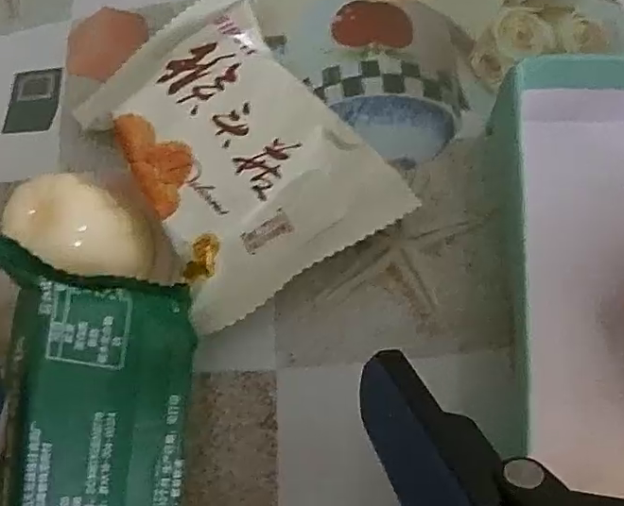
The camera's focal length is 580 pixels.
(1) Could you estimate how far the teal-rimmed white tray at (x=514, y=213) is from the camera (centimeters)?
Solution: 14 cm.
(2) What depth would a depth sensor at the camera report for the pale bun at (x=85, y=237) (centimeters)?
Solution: 13 cm.
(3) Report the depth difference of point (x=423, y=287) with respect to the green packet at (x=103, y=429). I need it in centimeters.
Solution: 4 cm.
